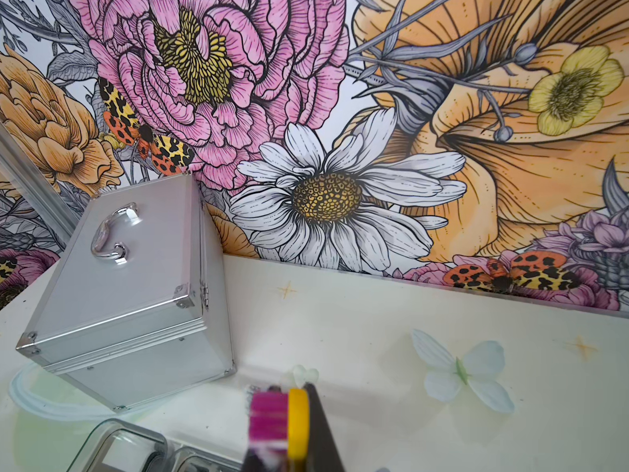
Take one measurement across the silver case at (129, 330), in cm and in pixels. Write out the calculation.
Physical size ≈ 26.2 cm
Edges: (88, 207), (153, 400)
Size in the image = √((153 − 88)² + (400 − 207)²) = 204 px
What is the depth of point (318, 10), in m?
0.252
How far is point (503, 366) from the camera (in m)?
0.321
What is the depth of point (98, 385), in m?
0.298
